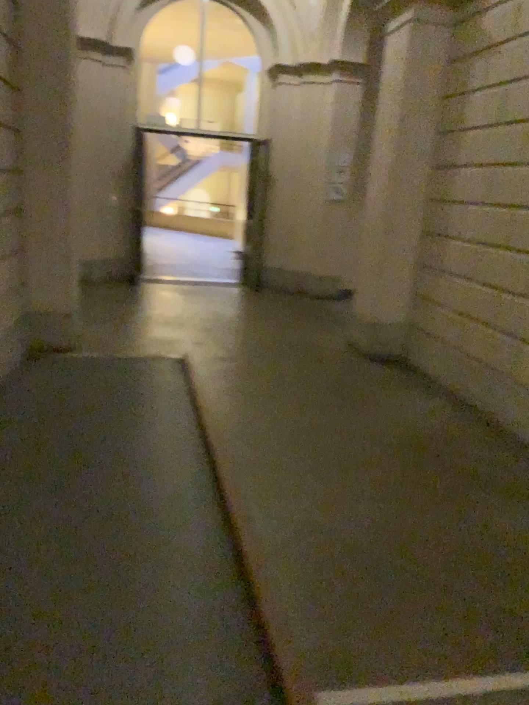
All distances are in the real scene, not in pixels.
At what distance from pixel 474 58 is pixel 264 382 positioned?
9.77ft

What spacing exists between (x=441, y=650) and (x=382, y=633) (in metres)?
0.20

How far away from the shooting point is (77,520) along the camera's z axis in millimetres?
2102

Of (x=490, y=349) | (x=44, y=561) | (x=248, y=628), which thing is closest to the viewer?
(x=248, y=628)

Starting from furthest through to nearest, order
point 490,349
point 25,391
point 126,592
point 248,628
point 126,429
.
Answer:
point 490,349, point 25,391, point 126,429, point 126,592, point 248,628

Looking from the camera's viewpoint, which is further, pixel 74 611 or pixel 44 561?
pixel 44 561

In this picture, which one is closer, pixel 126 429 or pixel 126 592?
pixel 126 592

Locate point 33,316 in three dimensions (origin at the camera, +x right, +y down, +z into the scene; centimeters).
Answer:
(-183, -22, 470)

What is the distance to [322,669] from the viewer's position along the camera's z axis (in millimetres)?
1902

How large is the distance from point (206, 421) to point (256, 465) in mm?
499

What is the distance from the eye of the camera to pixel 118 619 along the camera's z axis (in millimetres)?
1568

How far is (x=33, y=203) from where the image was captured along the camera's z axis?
4.49m

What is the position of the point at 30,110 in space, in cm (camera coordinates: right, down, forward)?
(-170, -171, 432)

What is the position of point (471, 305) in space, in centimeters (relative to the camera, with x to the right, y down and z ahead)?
(157, -30, 448)

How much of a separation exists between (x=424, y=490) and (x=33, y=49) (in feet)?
13.2

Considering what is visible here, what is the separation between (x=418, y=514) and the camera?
113 inches

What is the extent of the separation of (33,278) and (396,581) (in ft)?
11.8

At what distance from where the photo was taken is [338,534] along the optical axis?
2.65 meters

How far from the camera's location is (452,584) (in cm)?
238

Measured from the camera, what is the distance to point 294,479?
3.12m

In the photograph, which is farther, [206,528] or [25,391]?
[25,391]

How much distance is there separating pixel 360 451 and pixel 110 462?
1.55 meters

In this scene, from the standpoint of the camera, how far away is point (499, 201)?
13.5 ft
